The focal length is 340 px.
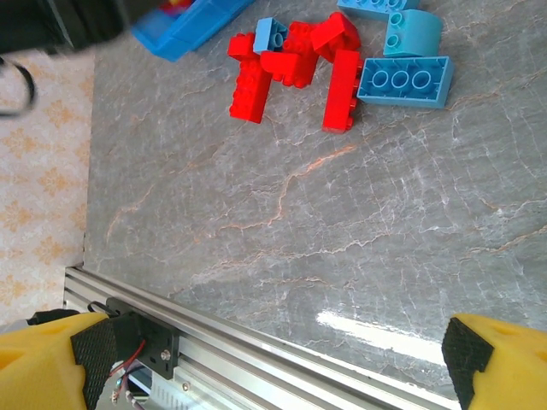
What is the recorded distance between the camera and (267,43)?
326mm

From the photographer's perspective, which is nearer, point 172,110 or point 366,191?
point 366,191

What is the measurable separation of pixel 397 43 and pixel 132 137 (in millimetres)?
449

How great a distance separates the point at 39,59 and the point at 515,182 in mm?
814

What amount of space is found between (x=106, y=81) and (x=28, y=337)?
66.2 cm

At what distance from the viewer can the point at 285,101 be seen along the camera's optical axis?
349mm

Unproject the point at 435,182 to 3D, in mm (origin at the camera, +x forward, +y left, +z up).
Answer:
(254, -121, 15)

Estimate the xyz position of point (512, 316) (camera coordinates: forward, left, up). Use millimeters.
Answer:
(220, -157, -76)

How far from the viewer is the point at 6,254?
24.94 inches

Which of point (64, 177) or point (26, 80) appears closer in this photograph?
point (26, 80)

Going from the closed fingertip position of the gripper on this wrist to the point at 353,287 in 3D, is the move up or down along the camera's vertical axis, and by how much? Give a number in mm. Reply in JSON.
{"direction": "down", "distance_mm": 40}

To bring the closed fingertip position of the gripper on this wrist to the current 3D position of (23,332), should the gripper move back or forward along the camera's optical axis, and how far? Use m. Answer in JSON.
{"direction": "back", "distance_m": 0.017}

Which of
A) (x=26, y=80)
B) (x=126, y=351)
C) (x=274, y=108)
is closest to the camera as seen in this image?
(x=274, y=108)

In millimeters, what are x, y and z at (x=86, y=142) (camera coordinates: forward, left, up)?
(731, 419, 132)

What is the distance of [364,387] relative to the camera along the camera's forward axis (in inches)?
11.20

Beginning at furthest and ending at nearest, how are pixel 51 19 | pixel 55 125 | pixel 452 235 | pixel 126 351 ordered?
pixel 55 125, pixel 126 351, pixel 452 235, pixel 51 19

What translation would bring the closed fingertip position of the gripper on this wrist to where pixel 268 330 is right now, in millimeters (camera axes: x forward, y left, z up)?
(259, 9, -101)

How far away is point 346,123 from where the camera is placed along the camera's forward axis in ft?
0.908

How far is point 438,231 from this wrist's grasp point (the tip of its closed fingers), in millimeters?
199

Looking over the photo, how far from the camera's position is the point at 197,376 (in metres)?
0.423

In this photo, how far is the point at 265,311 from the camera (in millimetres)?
356

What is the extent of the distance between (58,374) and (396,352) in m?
0.257

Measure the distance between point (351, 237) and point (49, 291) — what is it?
69.0cm

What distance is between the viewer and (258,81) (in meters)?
0.348

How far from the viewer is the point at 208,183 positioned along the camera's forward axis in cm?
42.2

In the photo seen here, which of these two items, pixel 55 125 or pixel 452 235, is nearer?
pixel 452 235

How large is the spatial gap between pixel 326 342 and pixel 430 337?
9.4cm
